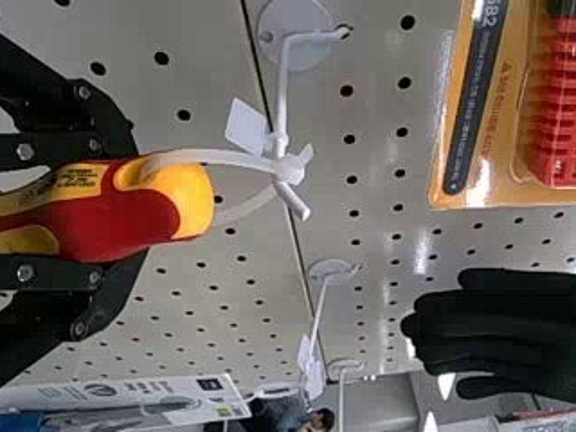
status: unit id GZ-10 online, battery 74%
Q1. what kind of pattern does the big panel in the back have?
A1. it has rows of small dark round holes.

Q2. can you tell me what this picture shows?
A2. a black gripper holds a red and yellow tool handle with a white loop on a metal hook, in front of a pegboard with a black-gloved hand and an orange package on the right.

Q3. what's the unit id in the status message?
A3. the unit id is GZ-10.

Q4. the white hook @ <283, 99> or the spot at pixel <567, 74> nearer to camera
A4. the spot at pixel <567, 74>

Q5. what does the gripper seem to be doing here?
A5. hanging or removing a tool on a hook

